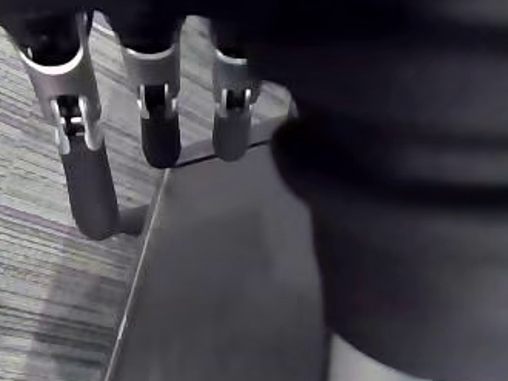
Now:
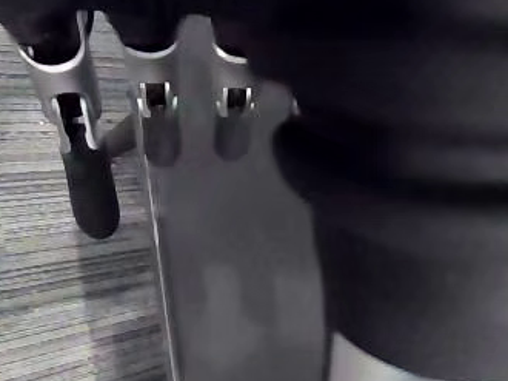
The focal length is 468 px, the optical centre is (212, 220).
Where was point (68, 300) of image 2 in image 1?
[11, 351]
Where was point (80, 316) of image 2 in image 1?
[15, 373]
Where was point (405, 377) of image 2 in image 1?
on the gripper
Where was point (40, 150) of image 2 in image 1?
[53, 197]
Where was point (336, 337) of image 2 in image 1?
on the gripper
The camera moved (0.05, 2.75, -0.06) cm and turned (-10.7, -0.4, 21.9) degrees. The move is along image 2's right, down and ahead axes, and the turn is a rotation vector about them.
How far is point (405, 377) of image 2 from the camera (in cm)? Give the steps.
In image 1: it moves with the camera, so can't triangulate
Depth by eye ~ 7.2 cm
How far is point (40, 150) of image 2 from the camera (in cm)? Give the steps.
In image 1: (53, 197)
Lens distortion: small
Without the rotation = (53, 197) rotated by (10.7, 0.4, -21.9) degrees = (41, 172)
Parallax in y = 172 - 150 = 22 px
Pixels from centre = 172 - 220 = -48 px
Depth = (focal length * move down - pixels from centre * move ahead) / parallax = (468 * 2.75 - (-48) * (-0.06)) / 22 = (1287 - 2.88) / 22 = 1284.12 / 22 = 58.4 cm
